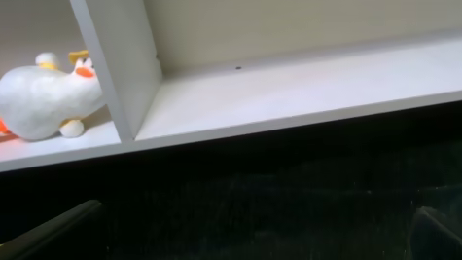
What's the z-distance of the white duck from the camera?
Its depth is about 31.2 centimetres.
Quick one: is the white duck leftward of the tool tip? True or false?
True.
